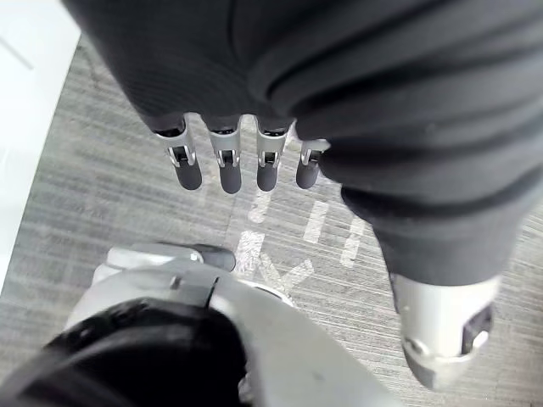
[request] Please compute the straight-line distance between point (521,280) and point (102,311). Give it in centimetres.
[reply] 108.2 cm
[request] In this picture, how far from the camera is point (506,393), in centimetres?
[reply] 78.8 cm
[request] So how far is point (485,248) from point (263,129), in centimetres?
[reply] 11.2 cm
[request] Who's farther from the camera here, point (521,280) or point (102,311)?
[reply] point (521,280)
[request] what's the real distance point (123,97) to point (506,393)
Give it in centimetres.
[reply] 137.0 cm
